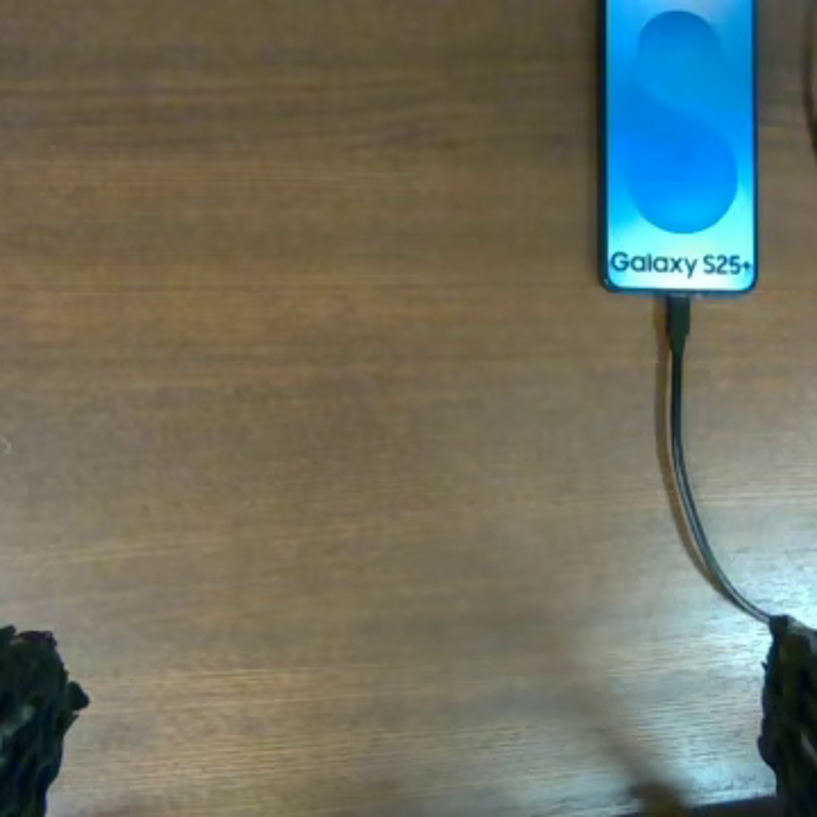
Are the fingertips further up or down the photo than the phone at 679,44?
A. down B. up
A.
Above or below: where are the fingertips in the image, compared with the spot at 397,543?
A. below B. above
A.
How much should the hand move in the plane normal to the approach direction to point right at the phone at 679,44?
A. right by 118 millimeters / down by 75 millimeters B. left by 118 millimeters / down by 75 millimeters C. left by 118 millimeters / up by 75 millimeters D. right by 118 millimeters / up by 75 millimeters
D.
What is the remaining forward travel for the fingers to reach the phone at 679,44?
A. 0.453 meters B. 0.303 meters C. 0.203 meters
B.
